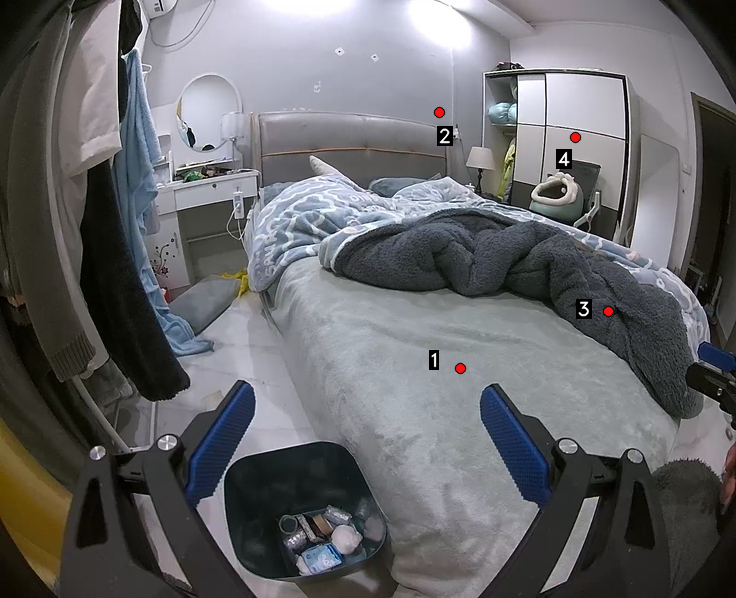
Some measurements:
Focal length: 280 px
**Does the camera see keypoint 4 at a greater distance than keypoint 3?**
yep

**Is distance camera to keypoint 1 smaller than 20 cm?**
nope

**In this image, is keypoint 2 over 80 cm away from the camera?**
yep

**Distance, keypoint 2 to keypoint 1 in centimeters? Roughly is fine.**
around 245 cm

